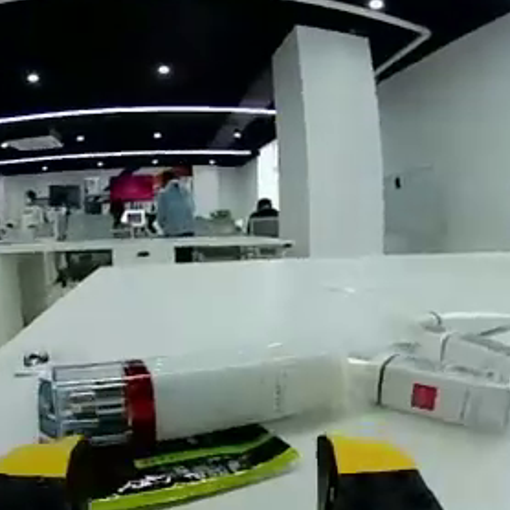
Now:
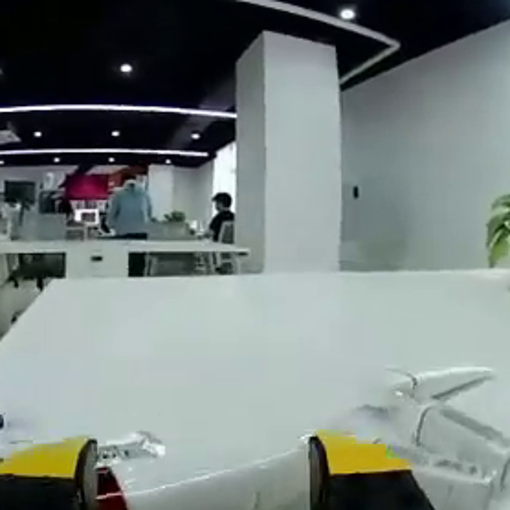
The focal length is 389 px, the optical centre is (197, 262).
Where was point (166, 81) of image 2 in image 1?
[204, 81]
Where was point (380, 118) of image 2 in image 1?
[417, 107]
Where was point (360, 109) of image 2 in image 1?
[397, 99]
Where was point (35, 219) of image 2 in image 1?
[82, 221]
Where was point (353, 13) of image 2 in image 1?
[381, 3]
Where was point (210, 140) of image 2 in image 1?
[252, 138]
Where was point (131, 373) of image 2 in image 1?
[163, 329]
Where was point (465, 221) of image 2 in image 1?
[503, 206]
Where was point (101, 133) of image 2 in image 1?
[143, 135]
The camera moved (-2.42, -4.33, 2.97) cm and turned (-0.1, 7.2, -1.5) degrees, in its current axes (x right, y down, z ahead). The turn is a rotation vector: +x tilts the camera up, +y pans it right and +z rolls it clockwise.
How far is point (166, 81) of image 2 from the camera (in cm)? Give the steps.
Match in image 1: (204, 81)
Lens distortion: too large to triangulate
Estimated depth ≈ 419.4 cm
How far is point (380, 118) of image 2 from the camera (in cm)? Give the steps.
Match in image 1: (417, 107)
Lens distortion: too large to triangulate
Estimated depth ≈ 328.2 cm
